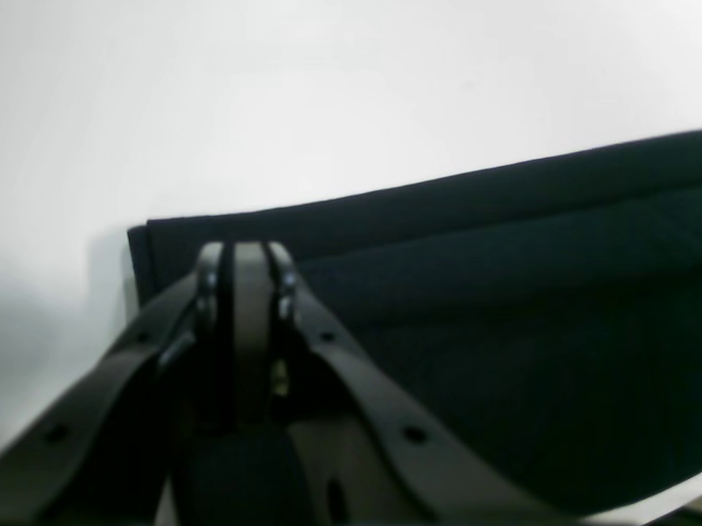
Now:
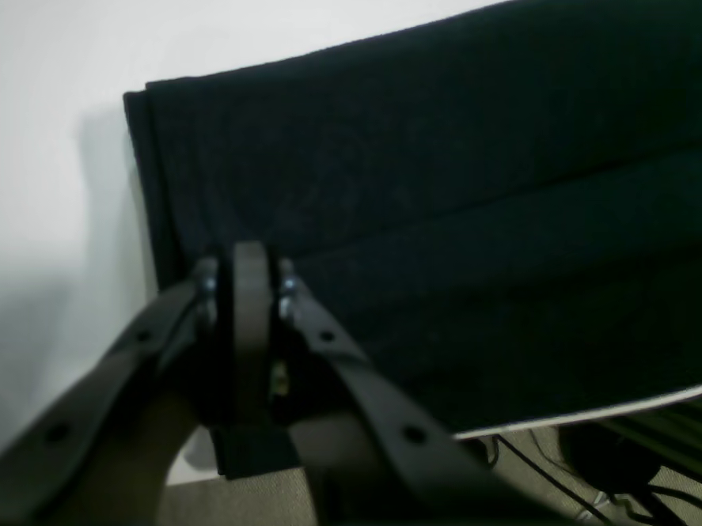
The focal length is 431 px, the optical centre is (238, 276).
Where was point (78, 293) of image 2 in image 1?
hidden
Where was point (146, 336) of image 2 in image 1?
on the gripper
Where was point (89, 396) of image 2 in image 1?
on the gripper
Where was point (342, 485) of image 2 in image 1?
on the gripper
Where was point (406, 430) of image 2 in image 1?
on the gripper
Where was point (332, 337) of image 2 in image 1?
on the gripper
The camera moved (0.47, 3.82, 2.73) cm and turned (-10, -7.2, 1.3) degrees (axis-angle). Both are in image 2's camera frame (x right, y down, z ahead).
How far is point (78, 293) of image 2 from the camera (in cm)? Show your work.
Match in image 1: hidden, so can't triangulate
Estimated depth ≈ 18.6 cm
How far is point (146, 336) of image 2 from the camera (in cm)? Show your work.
Match in image 1: it moves with the camera, so can't triangulate
Estimated depth ≈ 8.8 cm
